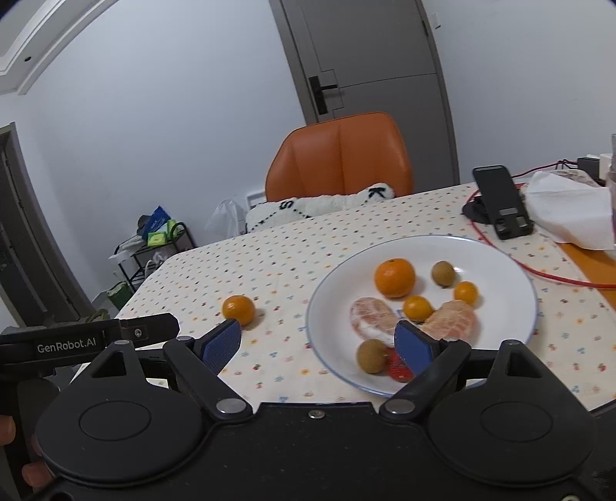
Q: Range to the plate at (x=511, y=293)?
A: About 0.21 m.
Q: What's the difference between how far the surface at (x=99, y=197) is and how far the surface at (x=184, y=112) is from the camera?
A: About 0.26 m.
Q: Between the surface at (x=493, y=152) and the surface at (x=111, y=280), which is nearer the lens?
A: The surface at (x=493, y=152).
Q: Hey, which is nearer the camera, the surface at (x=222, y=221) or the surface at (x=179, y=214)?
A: The surface at (x=222, y=221).
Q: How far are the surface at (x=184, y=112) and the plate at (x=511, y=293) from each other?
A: About 1.89 m.
